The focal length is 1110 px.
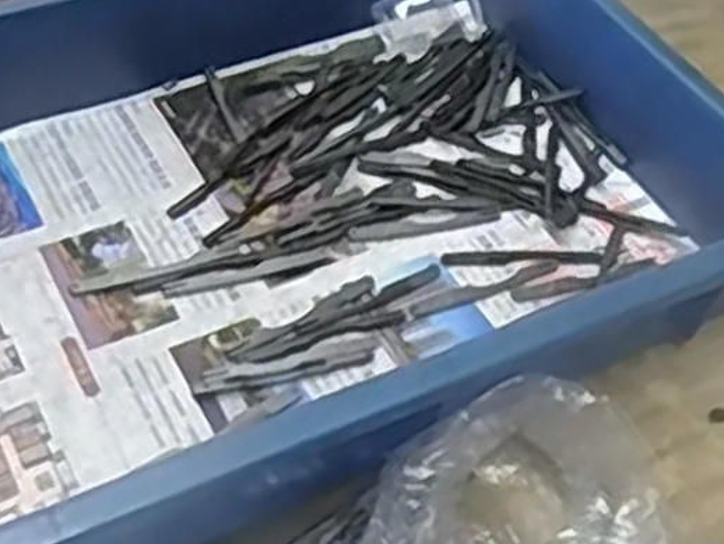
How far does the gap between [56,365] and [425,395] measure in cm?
16.7

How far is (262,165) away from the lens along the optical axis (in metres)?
0.57

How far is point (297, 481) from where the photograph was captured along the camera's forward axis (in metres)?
0.45

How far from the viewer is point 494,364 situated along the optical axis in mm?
424

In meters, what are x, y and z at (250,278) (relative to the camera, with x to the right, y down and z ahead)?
(-0.052, 0.003, 0.521)

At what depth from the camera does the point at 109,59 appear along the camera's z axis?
57.4 cm

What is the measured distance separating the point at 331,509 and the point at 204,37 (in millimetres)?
272

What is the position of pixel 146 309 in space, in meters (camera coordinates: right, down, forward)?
(-0.097, 0.016, 0.504)

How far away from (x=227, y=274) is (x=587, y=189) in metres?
0.20

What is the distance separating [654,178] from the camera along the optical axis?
0.58 meters

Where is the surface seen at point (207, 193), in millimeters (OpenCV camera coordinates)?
(-77, -40, 554)

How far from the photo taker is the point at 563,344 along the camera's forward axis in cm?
44.0

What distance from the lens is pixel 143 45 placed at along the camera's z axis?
0.58 meters

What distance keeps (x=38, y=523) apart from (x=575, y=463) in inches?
8.45

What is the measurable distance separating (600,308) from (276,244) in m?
0.17

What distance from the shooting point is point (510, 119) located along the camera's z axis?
607 millimetres

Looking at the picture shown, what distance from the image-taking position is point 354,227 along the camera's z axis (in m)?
0.55
